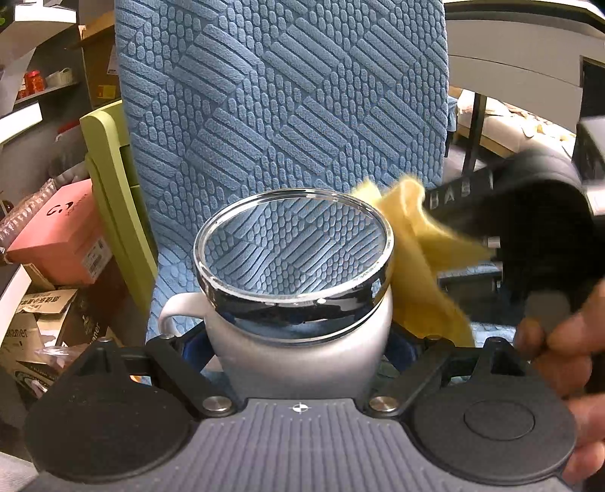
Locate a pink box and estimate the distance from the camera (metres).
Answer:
(61, 234), 0.444 metres

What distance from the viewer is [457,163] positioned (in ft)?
5.229

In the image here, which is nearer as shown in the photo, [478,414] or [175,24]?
[478,414]

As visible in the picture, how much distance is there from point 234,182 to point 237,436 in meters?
0.244

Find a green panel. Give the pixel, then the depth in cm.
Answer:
(110,181), 35.2 cm

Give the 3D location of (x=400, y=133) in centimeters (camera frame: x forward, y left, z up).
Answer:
(27.9, -11.0, 13.3)

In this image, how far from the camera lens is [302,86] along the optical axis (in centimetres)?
24.1

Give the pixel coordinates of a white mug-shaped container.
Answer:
(303, 348)

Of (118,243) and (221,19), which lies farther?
(118,243)

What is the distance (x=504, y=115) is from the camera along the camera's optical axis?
4.164 feet

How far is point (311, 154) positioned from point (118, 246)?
0.394m

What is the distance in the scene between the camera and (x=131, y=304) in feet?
2.197

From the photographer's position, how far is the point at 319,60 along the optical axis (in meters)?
0.230

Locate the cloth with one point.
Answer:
(420, 279)

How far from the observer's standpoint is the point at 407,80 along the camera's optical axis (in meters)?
0.248

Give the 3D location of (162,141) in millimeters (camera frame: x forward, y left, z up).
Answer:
(236, 133, 109)

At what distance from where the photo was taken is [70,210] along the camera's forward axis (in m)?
0.521

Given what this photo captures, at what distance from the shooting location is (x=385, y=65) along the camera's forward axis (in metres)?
0.239

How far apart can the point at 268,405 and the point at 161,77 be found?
27.6 centimetres

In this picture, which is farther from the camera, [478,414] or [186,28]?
[186,28]

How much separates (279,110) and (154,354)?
0.792ft
